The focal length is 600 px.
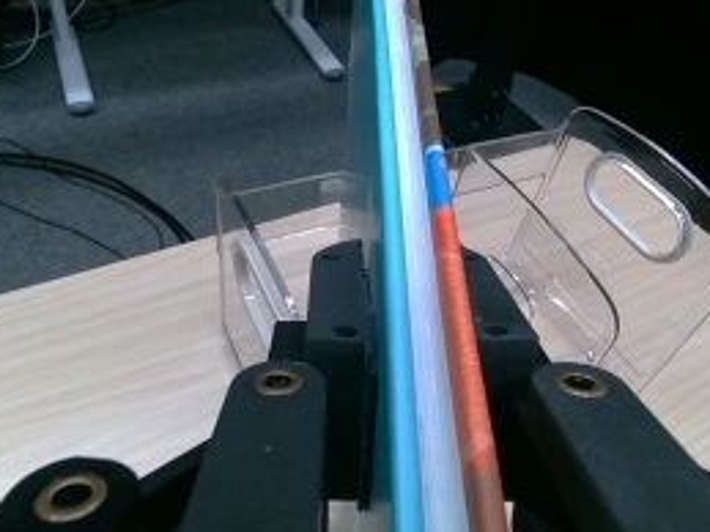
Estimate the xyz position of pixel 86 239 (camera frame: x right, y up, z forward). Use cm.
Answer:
(-58.9, 5.7, 129.0)

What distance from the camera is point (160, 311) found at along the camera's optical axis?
0.40 m

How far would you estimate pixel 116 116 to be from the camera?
5.266 ft

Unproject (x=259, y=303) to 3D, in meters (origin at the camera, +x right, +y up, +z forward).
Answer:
(-0.046, -0.018, 0.286)

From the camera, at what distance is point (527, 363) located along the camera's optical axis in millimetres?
79

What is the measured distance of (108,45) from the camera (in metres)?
1.85

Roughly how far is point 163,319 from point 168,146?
1.25 metres

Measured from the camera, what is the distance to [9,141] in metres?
1.48

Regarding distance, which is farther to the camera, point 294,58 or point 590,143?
point 294,58

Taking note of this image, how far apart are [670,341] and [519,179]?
137 millimetres

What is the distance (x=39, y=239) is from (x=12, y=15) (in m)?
1.02

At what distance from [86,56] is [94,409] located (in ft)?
5.75

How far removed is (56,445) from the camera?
0.33 m

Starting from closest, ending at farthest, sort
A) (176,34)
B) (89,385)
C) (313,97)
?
1. (89,385)
2. (313,97)
3. (176,34)

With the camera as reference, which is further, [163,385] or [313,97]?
[313,97]

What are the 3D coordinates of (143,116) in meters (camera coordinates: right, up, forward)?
(-0.581, 0.412, 1.621)

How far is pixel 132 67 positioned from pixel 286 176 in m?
0.68

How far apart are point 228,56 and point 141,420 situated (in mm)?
1765

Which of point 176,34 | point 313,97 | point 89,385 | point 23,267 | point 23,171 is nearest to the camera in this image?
point 89,385

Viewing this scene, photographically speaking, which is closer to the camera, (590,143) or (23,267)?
(590,143)

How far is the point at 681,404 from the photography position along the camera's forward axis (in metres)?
0.41

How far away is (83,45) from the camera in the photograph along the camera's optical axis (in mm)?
1833

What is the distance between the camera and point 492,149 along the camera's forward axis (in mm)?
364
